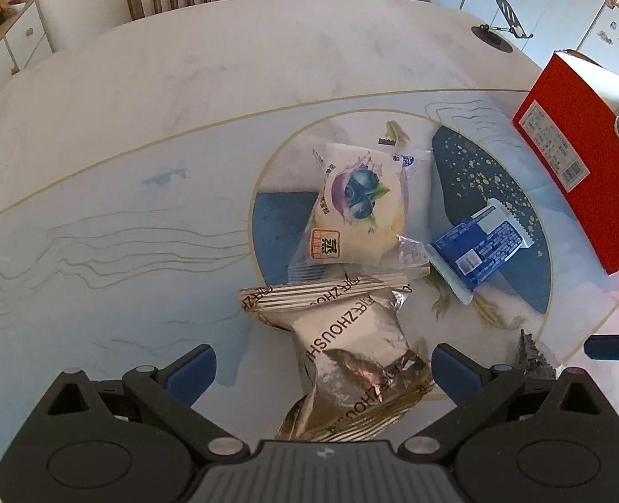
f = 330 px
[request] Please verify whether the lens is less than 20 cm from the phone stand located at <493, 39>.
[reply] No
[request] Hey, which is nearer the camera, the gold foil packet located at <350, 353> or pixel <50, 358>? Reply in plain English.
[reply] Between the gold foil packet located at <350, 353> and pixel <50, 358>, the one more in the foreground is the gold foil packet located at <350, 353>.
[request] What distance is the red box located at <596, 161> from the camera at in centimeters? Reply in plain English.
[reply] Seen from the camera, the red box located at <596, 161> lies at a depth of 22.2 cm.
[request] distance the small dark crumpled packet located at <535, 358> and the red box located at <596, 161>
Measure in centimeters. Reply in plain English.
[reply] The Euclidean distance from the small dark crumpled packet located at <535, 358> to the red box located at <596, 161> measures 20.7 cm.
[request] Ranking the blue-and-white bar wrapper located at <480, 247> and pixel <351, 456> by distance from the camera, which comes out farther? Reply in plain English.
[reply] Seen from the camera, of the blue-and-white bar wrapper located at <480, 247> and pixel <351, 456> the further one is the blue-and-white bar wrapper located at <480, 247>.
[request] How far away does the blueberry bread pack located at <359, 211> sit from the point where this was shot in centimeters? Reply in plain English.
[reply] Measured from the camera, the blueberry bread pack located at <359, 211> is 18.7 cm away.
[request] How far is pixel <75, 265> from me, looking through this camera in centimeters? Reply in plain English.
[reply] In this image, the depth of pixel <75, 265> is roughly 19.8 cm.
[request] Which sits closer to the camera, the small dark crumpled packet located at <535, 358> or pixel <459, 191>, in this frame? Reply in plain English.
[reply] Weighing the small dark crumpled packet located at <535, 358> against pixel <459, 191> for camera distance, the nearer is the small dark crumpled packet located at <535, 358>.
